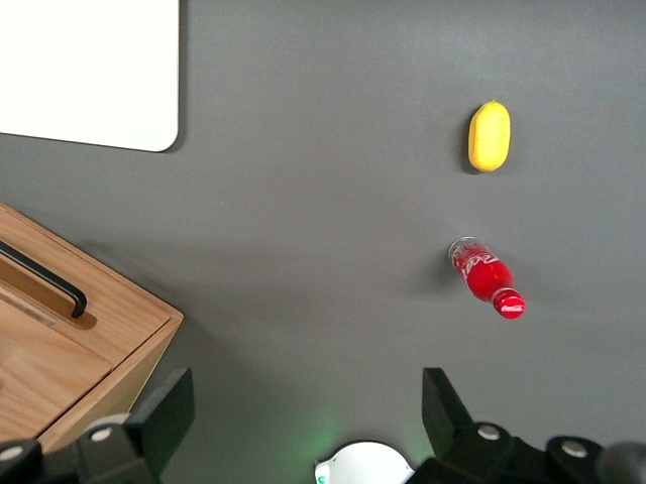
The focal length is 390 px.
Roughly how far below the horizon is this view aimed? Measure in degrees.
74°.

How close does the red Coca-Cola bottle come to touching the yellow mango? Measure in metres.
0.096 m.

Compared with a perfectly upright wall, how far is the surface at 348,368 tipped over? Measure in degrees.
90°.

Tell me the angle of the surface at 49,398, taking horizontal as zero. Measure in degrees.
88°.

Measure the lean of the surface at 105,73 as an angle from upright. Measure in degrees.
90°.

